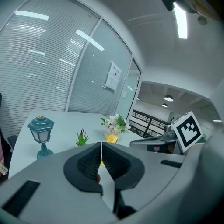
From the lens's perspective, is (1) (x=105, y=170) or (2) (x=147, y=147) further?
(1) (x=105, y=170)

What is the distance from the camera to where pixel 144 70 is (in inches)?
86.81

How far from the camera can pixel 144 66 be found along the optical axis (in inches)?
83.78

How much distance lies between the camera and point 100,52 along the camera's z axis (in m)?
0.785

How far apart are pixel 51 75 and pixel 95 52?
670 mm

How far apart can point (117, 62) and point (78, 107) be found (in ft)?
3.612

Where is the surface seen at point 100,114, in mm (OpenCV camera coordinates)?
(-197, 49, 1113)

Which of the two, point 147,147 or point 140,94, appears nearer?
point 147,147

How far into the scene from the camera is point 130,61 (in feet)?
4.630

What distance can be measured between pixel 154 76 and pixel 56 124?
2942 mm

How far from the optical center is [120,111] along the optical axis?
6.182ft

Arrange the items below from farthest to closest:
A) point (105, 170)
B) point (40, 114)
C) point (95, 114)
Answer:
point (95, 114), point (40, 114), point (105, 170)

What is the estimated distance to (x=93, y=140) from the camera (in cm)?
40.5

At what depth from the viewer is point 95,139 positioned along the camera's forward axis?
0.433 meters

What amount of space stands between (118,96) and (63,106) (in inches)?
45.09

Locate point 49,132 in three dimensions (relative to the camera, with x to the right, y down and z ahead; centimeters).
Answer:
(-17.6, 6.2, 13.5)

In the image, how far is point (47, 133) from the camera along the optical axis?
0.416ft
